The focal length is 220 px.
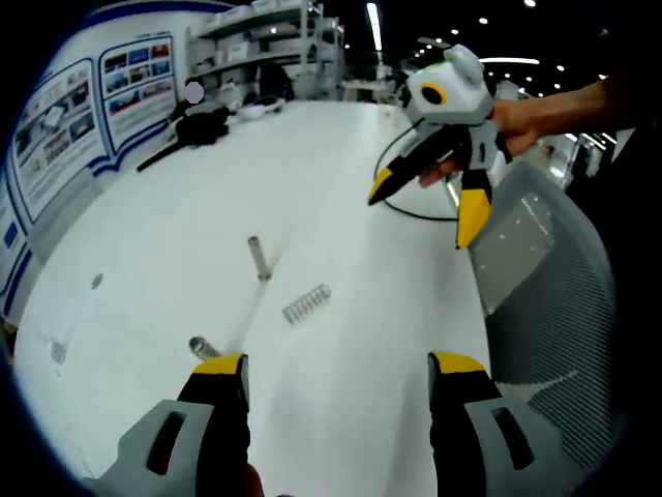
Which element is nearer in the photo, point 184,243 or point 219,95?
point 184,243

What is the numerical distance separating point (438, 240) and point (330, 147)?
399 mm

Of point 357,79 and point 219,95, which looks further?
point 357,79

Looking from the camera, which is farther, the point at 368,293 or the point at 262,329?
the point at 368,293

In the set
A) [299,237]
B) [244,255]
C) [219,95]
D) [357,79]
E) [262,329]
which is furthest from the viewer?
[357,79]

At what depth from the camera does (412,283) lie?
24.4 centimetres

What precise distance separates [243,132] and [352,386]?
87.9 centimetres

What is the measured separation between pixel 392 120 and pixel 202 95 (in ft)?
7.64

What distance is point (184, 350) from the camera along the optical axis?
173 millimetres

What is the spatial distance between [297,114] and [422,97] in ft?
3.12

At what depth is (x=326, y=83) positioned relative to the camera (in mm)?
2427

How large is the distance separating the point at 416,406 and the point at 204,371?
6.72 inches

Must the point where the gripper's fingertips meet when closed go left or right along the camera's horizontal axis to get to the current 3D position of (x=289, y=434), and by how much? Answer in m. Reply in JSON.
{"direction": "left", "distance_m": 0.041}

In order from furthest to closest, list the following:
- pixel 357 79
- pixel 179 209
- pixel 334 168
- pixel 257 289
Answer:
pixel 357 79 > pixel 334 168 > pixel 179 209 > pixel 257 289

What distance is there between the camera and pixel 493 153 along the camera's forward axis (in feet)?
0.45

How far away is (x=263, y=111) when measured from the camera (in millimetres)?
837

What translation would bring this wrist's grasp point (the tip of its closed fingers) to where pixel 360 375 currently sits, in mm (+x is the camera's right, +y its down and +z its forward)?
(19, 50, 58)

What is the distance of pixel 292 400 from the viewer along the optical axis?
6.10 inches

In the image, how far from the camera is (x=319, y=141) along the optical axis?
584mm

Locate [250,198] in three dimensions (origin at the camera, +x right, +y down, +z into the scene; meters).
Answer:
(-0.150, -0.098, 0.362)

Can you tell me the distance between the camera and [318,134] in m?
0.64

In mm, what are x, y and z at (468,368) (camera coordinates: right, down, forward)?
(61, 52, 77)

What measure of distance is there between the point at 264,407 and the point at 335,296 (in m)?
0.14

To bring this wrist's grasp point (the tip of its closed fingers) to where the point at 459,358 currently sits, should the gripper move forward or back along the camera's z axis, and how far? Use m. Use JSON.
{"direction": "back", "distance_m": 0.030}

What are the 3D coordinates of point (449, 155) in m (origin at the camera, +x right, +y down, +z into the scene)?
(0.130, -0.111, 0.208)

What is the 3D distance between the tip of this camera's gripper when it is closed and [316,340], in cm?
8.7

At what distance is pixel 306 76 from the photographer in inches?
69.45
